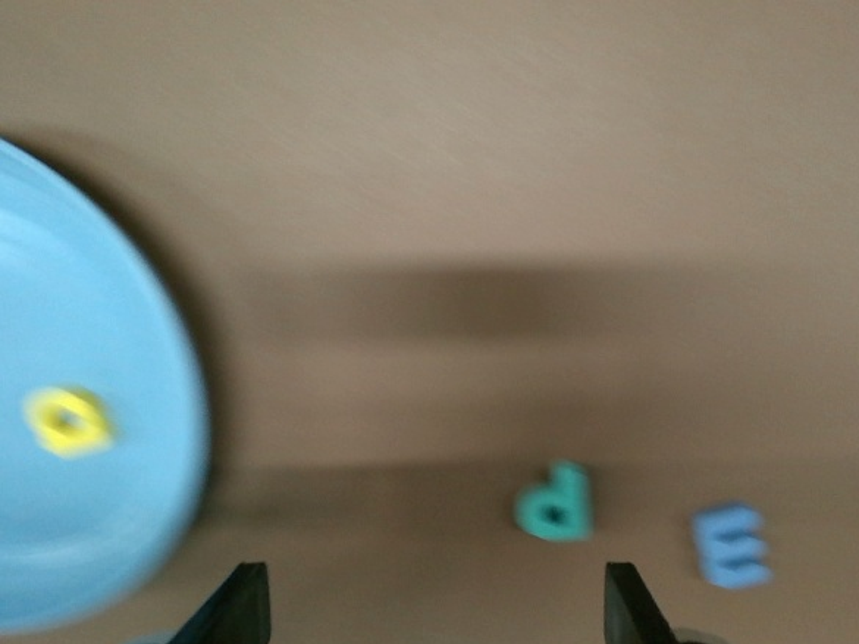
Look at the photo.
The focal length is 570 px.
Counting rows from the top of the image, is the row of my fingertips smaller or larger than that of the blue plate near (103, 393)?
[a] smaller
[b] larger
b
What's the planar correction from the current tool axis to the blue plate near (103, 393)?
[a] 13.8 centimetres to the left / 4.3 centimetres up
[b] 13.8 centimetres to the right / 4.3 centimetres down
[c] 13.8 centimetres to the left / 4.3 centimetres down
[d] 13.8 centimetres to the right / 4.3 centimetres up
a
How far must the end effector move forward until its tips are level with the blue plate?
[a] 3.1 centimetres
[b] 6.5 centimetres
b
